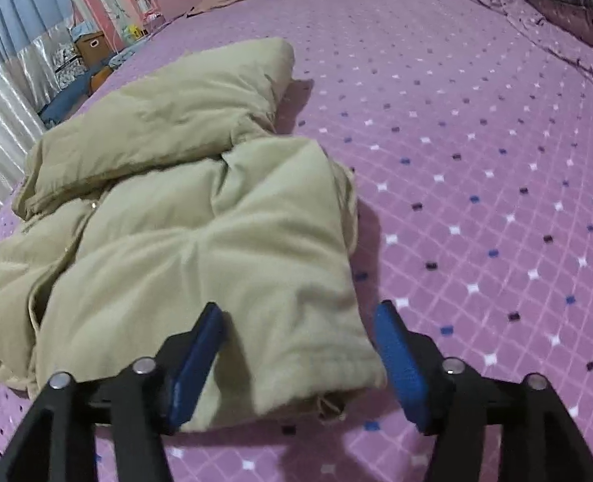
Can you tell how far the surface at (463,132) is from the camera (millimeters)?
Approx. 247 millimeters
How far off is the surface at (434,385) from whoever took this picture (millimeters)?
Approx. 67 millimeters
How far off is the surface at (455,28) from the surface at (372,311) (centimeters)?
Approx. 52.3 centimeters
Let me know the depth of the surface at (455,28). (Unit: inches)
Approx. 15.6 inches
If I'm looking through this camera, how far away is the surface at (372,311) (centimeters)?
Approx. 18.2 centimeters
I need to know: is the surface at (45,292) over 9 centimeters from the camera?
Yes
